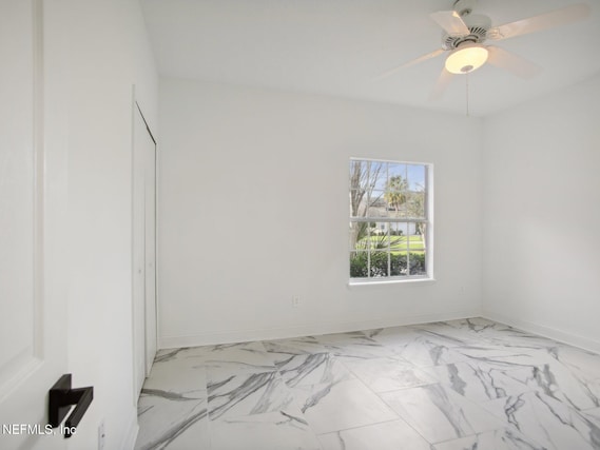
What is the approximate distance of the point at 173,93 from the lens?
10.1ft

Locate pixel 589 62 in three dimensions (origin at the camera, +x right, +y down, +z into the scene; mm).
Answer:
(2604, -1460, 2812)

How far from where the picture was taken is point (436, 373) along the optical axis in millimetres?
2559

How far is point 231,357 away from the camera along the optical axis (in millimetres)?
2858

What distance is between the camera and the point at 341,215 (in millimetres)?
3612

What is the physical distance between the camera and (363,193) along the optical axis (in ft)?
12.5

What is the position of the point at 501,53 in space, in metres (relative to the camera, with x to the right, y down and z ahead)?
(1.34, -1.15, 2.08)

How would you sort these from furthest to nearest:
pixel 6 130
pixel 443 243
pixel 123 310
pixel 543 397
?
pixel 443 243 → pixel 543 397 → pixel 123 310 → pixel 6 130

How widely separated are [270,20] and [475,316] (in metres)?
4.19

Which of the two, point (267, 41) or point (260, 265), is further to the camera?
point (260, 265)

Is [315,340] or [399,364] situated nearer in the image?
[399,364]

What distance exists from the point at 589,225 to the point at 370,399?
2.84m

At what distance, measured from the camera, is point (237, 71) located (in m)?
2.97

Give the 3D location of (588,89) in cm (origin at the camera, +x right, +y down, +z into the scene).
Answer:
(288, -136, 313)

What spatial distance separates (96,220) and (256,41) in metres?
2.00

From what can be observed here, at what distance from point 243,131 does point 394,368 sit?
270cm

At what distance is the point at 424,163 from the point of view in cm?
399

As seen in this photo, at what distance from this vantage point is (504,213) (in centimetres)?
394

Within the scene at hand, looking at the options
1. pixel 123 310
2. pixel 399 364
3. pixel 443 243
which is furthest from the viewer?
pixel 443 243

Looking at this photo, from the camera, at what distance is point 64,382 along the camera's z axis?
0.61 m

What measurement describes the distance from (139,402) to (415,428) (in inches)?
71.2

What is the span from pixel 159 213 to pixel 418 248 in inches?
123

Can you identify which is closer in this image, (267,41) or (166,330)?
(267,41)
